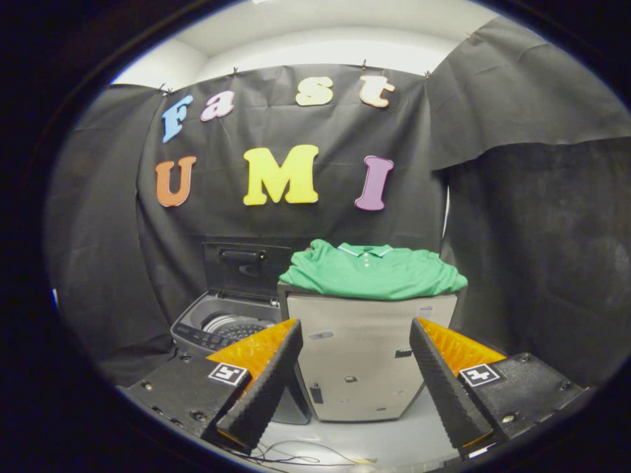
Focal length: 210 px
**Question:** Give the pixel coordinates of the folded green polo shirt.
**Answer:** (373, 270)

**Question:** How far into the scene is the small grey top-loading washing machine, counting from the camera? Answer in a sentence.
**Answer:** The small grey top-loading washing machine sits 68.6 cm from the camera.

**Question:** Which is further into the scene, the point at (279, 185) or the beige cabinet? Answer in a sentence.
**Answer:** Comparing the point at (279, 185) with the beige cabinet, the object at greater depth is the point at (279, 185).

